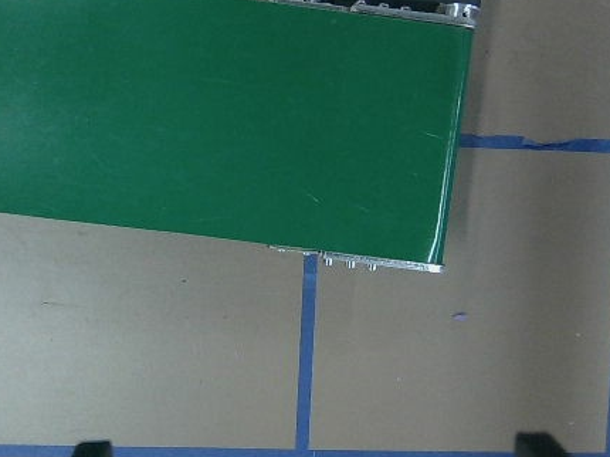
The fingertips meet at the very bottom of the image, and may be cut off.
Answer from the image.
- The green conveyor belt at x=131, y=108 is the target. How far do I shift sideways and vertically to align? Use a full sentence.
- Lining up the fingers on the green conveyor belt at x=131, y=108 means moving them 9.3 centimeters to the left and 9.6 centimeters up.
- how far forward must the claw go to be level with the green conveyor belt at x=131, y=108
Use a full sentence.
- The gripper's remaining advance to be level with the green conveyor belt at x=131, y=108 is 25.7 centimeters.
